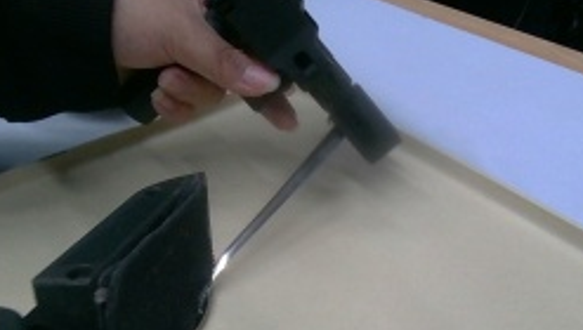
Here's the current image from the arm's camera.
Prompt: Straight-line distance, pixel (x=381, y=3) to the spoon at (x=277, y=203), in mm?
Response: approx 384 mm

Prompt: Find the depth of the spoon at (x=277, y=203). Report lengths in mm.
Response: Around 308 mm.

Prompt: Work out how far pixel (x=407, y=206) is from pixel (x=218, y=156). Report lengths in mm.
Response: approx 133 mm

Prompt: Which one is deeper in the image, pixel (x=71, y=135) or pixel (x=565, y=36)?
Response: Pixel (x=565, y=36) is more distant.

